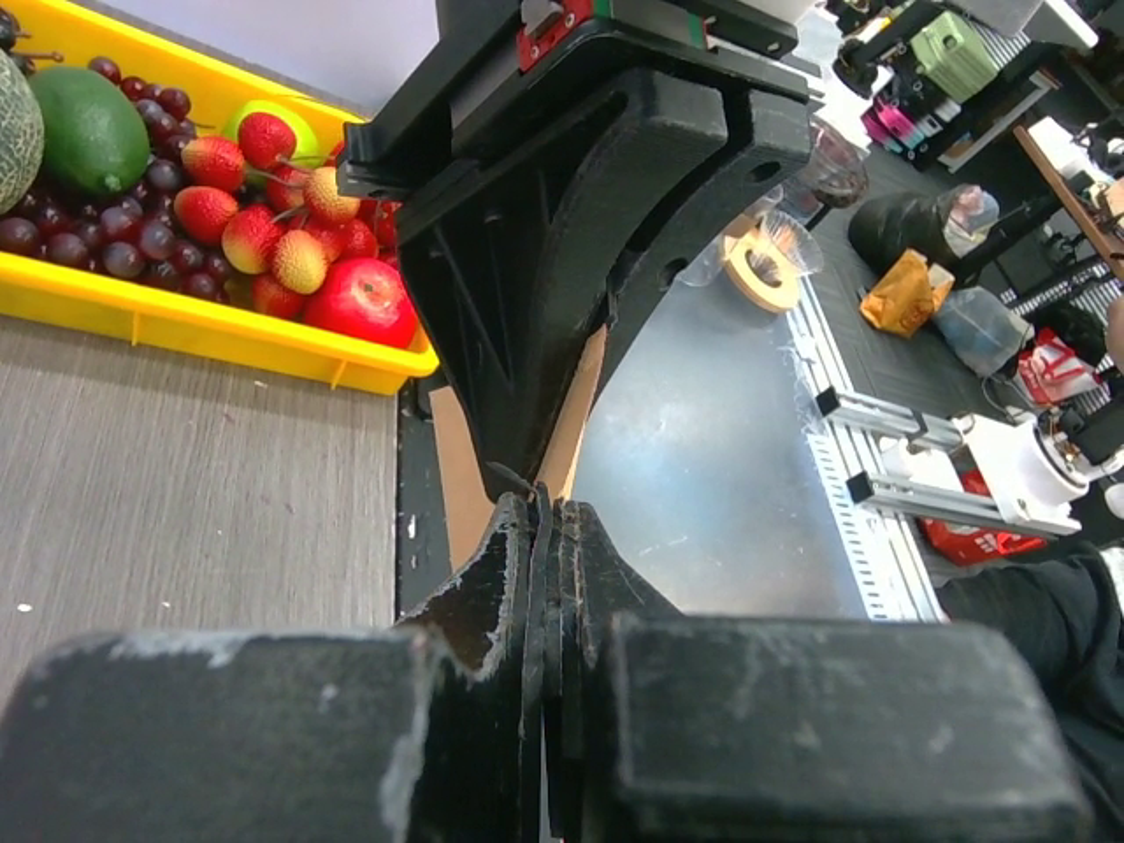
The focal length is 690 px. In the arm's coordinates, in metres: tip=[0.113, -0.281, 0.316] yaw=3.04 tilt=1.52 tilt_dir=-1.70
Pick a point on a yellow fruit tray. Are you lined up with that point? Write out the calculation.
Yellow fruit tray: pixel (41, 290)
Where the gripper would land, going straight down: (289, 757)
Offset right in the image ≈ -0.192 m
Offset up in the image ≈ 0.218 m
Image right, in the arm's axes = (cos(yaw), sin(yaw)) = (cos(3.04), sin(3.04)) = (-0.995, 0.101)
Image up, in the arm's axes = (-sin(yaw), cos(yaw)) = (-0.101, -0.995)
Move = offset right × image right + offset up × image up = -0.192 × (-0.995, 0.101) + 0.218 × (-0.101, -0.995) = (0.169, -0.236) m
New position = tip + move = (0.113, -0.281) + (0.169, -0.236) = (0.282, -0.517) m
Distance to move = √(0.169² + (-0.236)²) = 0.290 m
Lined up (within 0.02 m)? 0.290 ≥ 0.02, so no
